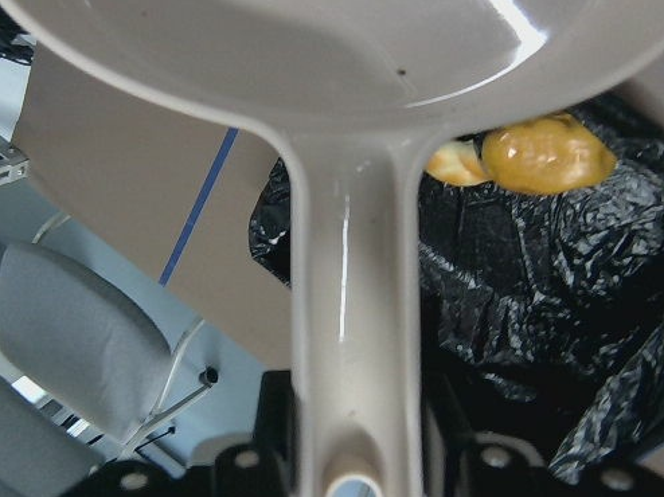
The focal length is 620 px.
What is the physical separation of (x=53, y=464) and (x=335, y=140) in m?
1.68

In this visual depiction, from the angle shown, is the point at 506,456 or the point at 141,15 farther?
the point at 141,15

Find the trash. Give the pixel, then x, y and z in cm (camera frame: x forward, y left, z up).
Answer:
[542, 155], at (43.4, -14.4, 6.4)

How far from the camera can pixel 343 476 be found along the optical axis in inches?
5.41

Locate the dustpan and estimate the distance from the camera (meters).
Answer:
(340, 14), 0.199 meters

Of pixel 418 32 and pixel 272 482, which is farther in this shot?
pixel 418 32

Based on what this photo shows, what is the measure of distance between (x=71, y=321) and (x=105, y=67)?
4.879 ft

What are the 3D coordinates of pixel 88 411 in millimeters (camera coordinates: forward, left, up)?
(1590, 635, -425)

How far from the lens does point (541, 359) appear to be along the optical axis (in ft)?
1.75

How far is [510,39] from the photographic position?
0.642 ft

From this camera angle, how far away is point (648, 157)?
0.45 metres

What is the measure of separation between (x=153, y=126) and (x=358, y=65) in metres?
0.46

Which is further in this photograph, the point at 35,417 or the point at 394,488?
the point at 35,417

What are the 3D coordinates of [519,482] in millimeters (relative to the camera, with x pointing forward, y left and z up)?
(100, -30, -37)

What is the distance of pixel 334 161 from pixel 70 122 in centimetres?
58.7

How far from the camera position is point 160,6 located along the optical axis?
0.614ft

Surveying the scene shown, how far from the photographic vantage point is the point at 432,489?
12.8 cm

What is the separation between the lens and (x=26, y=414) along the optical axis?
1.60 meters

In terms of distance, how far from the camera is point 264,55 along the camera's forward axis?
194 millimetres
